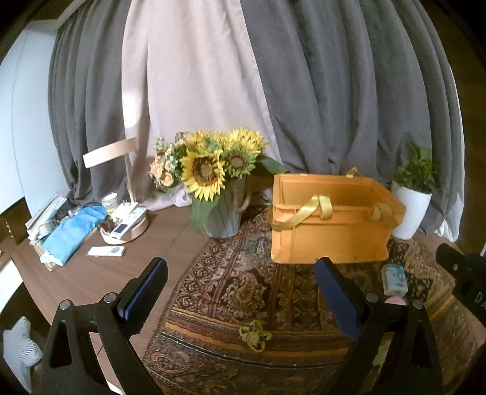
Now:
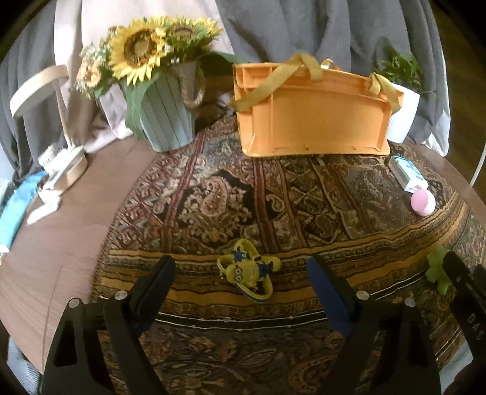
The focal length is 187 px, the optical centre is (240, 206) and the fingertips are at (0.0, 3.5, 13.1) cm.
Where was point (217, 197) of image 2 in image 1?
[247, 289]
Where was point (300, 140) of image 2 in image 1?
[312, 253]
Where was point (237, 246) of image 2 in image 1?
[252, 323]
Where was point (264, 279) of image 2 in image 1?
[261, 342]
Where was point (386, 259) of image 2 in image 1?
[341, 345]
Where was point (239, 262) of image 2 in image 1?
[250, 332]
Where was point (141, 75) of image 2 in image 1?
[205, 195]
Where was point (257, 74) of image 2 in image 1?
[285, 211]
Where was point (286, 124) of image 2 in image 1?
[303, 243]
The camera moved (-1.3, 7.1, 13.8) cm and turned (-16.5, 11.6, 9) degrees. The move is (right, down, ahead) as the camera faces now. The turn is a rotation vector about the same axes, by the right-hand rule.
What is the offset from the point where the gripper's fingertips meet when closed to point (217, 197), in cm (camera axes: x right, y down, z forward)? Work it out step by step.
In image 1: (247, 289)
Lens distortion: too large to triangulate
Depth by eye ≈ 22.6 cm
Right of the camera = (x − centre x) × depth ÷ focal length = (217 − 240) × 22.6 ÷ 187 = -2.8 cm
Down from the camera = (y − centre y) × depth ÷ focal length = (197 − 206) × 22.6 ÷ 187 = -1.1 cm
Offset = (right, down, depth) − fingertips = (-2.8, -1.1, 22.6) − (0.0, 3.5, 13.1) = (-2.8, -4.6, 9.5) cm
Between the fingers? no
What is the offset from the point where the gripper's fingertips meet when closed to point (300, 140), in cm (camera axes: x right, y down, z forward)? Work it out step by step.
In image 1: (312, 253)
Lens distortion: too large to triangulate
Depth by eye ≈ 26.7 cm
Right of the camera ≈ 9.2 cm
Down from the camera ≈ -10.2 cm
Offset = (right, down, depth) − fingertips = (9.2, -10.2, 26.7) − (0.0, 3.5, 13.1) = (9.2, -13.7, 13.6) cm
Between the fingers? no
